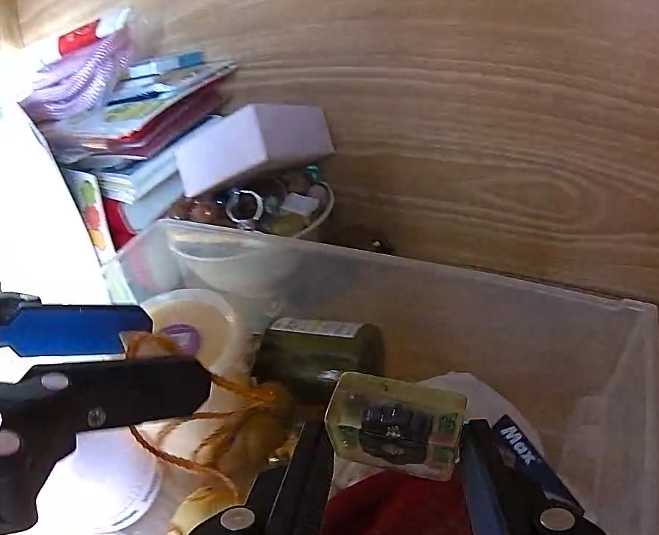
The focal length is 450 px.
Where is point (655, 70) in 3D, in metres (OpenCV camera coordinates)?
(0.158, -0.107, 0.171)

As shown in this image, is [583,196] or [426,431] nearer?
[426,431]

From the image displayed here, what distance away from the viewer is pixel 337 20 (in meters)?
0.24

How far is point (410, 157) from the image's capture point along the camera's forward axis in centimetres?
27.2

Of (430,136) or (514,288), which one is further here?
(430,136)

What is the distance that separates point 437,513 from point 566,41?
0.22 metres

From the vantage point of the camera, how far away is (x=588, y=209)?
233 millimetres

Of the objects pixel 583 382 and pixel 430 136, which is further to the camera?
pixel 430 136

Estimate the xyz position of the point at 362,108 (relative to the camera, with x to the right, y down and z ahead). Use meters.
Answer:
(0.018, -0.098, 0.267)

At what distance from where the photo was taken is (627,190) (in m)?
0.21

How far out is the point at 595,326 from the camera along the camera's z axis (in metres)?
0.15

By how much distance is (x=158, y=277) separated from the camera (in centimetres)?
25.9

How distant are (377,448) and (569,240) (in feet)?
0.67

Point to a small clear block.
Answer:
[397, 425]

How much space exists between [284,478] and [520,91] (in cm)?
21.9

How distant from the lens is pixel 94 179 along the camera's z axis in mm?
248

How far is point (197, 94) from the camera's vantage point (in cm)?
27.6

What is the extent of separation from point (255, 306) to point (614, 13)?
0.782 ft
